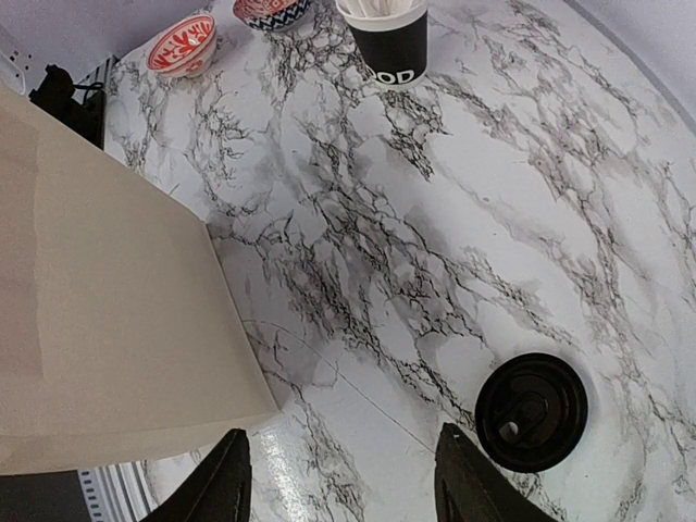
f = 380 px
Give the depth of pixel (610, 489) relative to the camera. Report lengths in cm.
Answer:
20.9 centimeters
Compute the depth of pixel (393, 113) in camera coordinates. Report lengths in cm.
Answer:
36.9 centimeters
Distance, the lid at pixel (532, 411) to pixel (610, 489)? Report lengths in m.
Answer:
0.109 meters
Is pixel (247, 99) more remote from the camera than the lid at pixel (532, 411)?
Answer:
Yep
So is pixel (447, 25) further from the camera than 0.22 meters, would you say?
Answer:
Yep
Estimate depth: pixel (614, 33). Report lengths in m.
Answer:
0.336 meters
